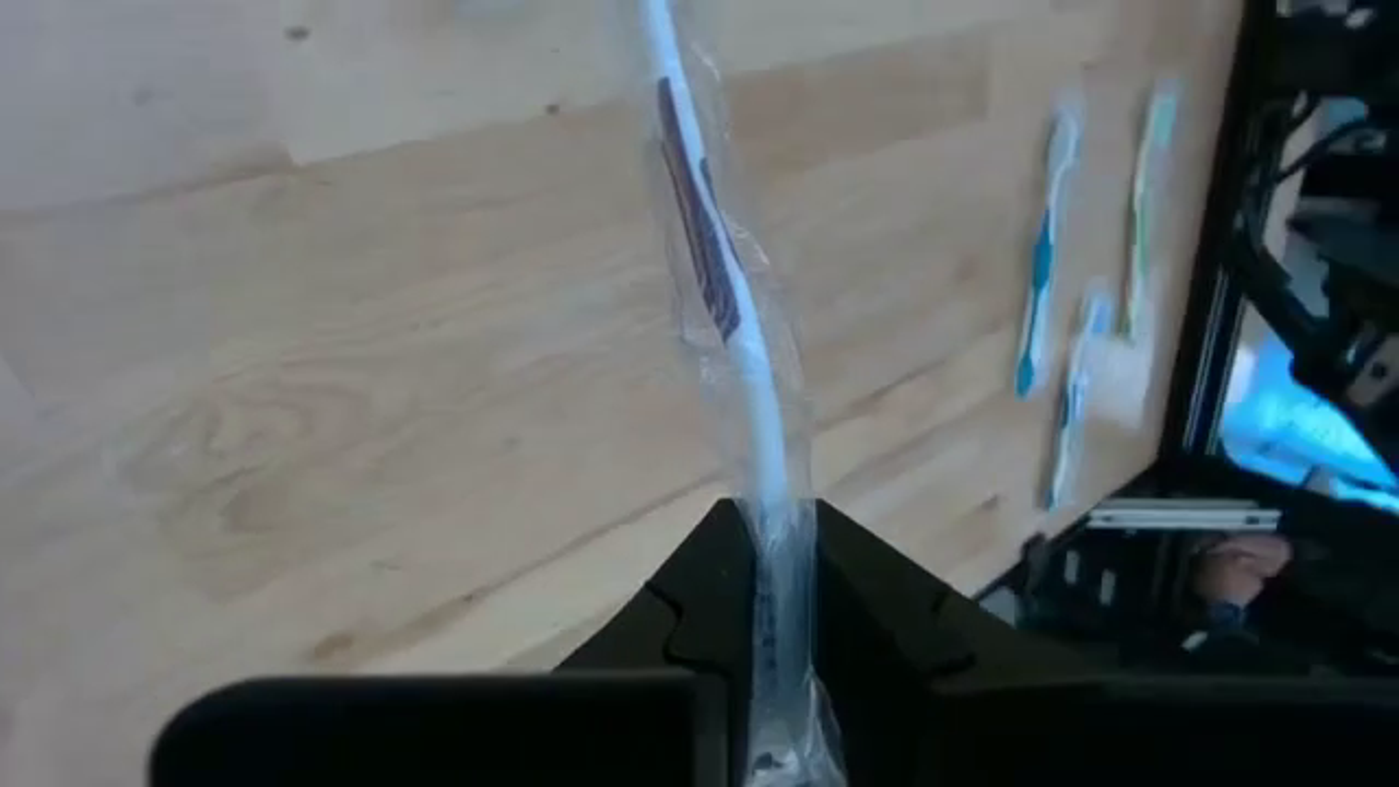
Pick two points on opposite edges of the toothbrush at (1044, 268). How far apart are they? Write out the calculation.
Real size ≈ 19.6 cm
Edge pixels: (1024, 399), (1072, 99)
Size in the image = √((1072 − 1024)² + (399 − 99)²) = 304 px
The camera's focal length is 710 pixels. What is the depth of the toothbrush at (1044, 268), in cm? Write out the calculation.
Depth = focal length × real size ÷ size in the image = 710 × 19.6 ÷ 304 = 45.8 cm
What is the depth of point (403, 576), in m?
0.296
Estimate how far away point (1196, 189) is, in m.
0.554
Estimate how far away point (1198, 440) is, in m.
0.685
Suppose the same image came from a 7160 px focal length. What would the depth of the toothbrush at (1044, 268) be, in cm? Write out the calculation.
Depth = focal length × real size ÷ size in the image = 7160 × 19.6 ÷ 304 = 461.6 cm
